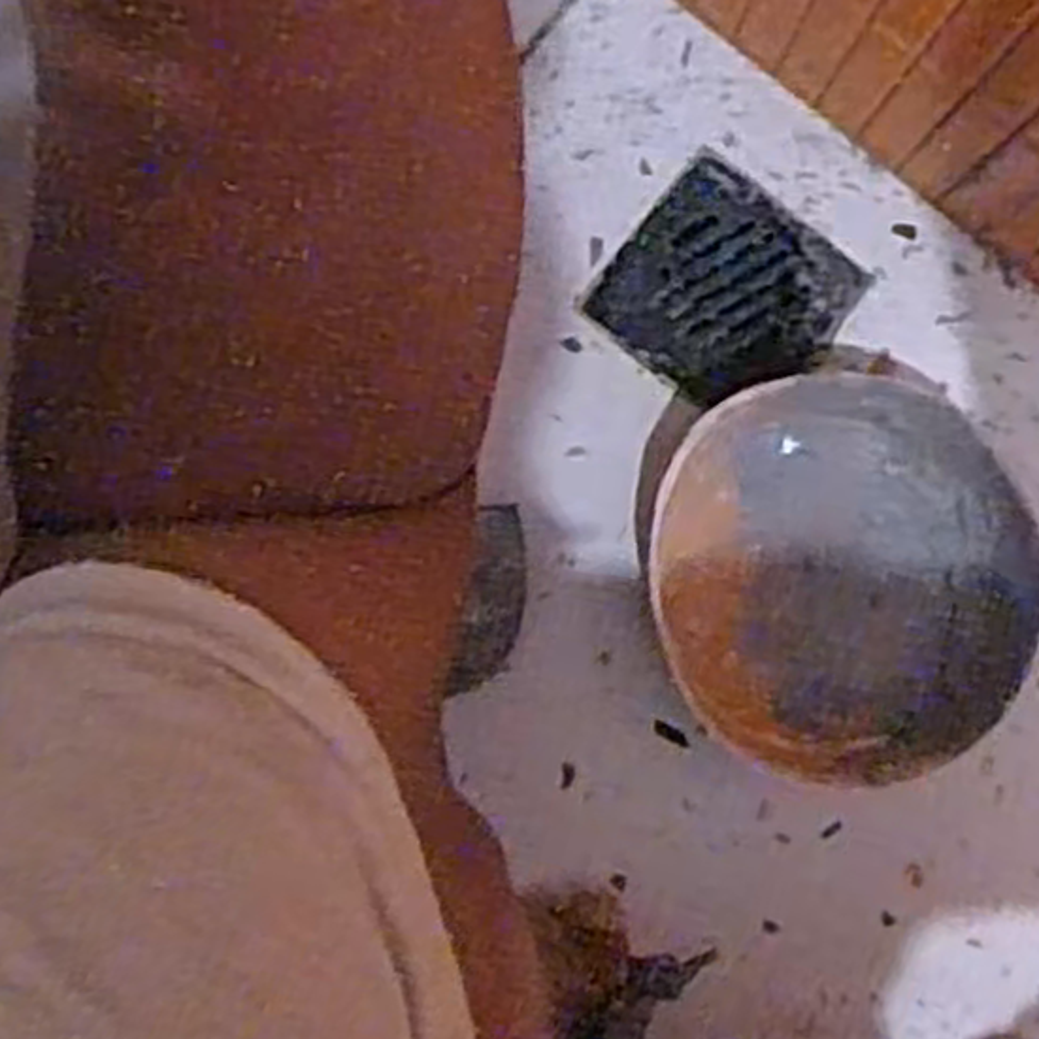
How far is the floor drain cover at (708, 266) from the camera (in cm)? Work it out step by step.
Opposite edges: (639, 223), (816, 365)
Physical size ≈ 11.5 cm
Size in pixels = √((816 − 639)² + (365 − 223)²) = 227 px
Focal length ≈ 1420 px
Depth = focal length × physical size / size in pixels = 1420 × 11.5 / 227 = 71.9 cm
